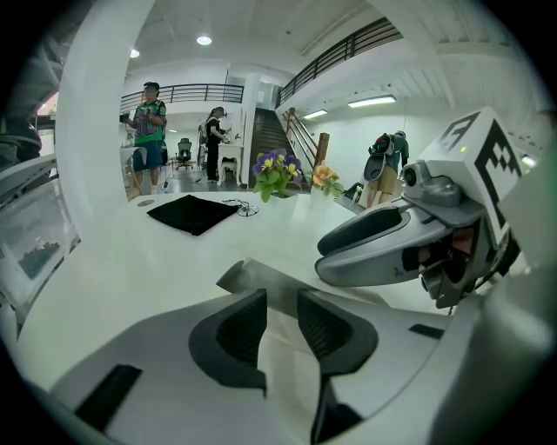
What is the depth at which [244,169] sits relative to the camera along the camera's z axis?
2.155 metres

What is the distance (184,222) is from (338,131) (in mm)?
4342

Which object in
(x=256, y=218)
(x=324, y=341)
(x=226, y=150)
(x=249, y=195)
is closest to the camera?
(x=324, y=341)

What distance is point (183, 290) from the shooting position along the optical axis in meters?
0.123

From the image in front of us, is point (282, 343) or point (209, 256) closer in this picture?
point (282, 343)

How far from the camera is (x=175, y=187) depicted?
209.6 cm

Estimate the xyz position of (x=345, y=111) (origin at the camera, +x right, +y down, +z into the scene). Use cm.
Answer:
(183.3, -319.0, 279.9)

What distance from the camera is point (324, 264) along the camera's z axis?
100mm

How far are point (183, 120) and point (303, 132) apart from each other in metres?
4.692

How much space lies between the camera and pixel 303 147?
118.88 inches

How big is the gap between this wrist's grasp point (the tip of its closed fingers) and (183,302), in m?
0.116

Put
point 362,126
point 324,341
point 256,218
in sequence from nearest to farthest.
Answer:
point 324,341 → point 256,218 → point 362,126

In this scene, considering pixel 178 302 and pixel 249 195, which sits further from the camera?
pixel 249 195

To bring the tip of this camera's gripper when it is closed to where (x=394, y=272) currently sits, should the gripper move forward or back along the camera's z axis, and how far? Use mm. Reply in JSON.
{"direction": "back", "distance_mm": 40}

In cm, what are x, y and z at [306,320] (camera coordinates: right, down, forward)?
(2.0, 7.1, 8.4)

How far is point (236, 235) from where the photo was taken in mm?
235

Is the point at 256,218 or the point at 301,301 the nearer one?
the point at 301,301

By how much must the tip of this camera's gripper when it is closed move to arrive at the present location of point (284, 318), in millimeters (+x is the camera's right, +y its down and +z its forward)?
(-3, 42, 8)

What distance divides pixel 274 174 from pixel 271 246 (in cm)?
12.1

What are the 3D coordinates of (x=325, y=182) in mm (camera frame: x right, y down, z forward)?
(125, -119, 344)

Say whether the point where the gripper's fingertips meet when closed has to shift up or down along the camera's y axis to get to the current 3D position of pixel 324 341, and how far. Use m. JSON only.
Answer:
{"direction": "down", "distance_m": 0.018}

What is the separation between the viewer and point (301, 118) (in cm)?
380.7

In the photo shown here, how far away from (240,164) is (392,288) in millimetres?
2511

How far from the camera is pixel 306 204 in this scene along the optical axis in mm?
450

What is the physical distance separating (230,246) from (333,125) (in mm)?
4579

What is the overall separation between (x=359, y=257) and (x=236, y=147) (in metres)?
2.525

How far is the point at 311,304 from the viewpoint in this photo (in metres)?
0.080
